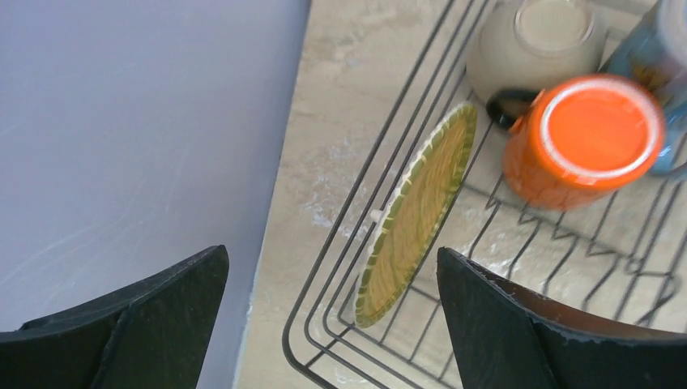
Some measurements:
Query: Would you need to add to the orange cup near [587, 127]'s x-coordinate to reach the centre's x?
Result: no
Query: Going by the picture, should the orange cup near [587, 127] be shifted right or left to make it more off-centre?
Result: right
